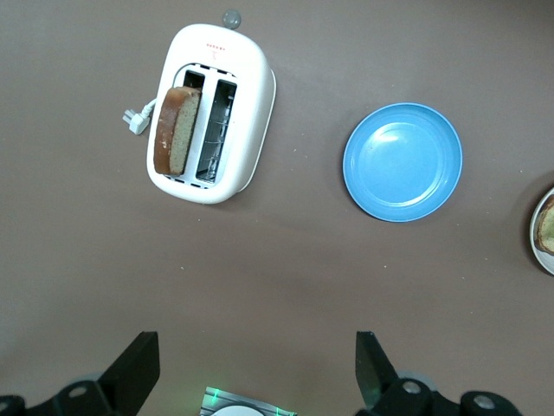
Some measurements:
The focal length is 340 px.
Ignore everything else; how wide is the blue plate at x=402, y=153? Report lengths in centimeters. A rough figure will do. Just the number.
20

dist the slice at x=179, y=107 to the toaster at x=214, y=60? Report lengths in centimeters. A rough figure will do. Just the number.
9

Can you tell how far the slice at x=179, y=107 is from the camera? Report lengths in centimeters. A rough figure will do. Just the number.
36

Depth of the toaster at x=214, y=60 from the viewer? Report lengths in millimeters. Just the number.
404

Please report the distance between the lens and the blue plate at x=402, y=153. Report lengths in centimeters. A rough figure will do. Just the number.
57

